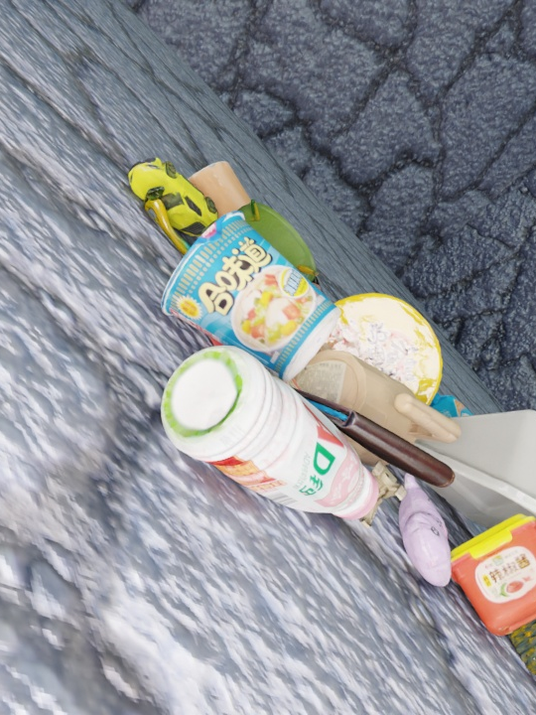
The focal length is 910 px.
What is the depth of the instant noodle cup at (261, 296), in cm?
69.2
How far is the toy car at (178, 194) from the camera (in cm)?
92.5
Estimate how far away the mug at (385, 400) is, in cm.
79.9
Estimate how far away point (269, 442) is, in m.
0.556
